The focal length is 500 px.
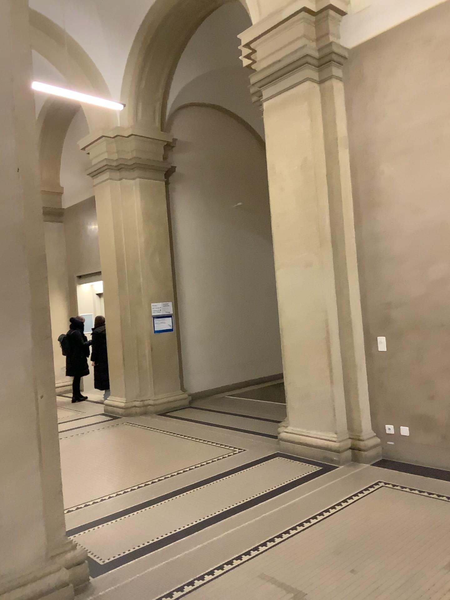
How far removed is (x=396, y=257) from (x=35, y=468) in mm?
3673

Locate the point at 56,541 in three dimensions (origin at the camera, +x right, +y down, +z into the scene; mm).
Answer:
(-1010, 1493, 2998)

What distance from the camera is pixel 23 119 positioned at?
10.1ft

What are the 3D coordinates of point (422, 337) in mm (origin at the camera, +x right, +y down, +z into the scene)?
(1869, 416, 4703)

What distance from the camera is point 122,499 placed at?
4.38 metres

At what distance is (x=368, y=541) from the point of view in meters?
3.32

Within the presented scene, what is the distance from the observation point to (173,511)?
13.3ft

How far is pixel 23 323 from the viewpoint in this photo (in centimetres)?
290

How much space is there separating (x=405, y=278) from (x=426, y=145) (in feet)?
4.12

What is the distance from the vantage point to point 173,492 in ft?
14.6

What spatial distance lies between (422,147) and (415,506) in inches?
124

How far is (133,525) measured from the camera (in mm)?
3840

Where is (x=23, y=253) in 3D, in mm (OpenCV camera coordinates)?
(-1185, -238, 2943)

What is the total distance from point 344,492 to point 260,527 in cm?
91

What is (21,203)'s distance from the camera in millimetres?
2934

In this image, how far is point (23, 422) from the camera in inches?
113

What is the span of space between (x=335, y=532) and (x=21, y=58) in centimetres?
376
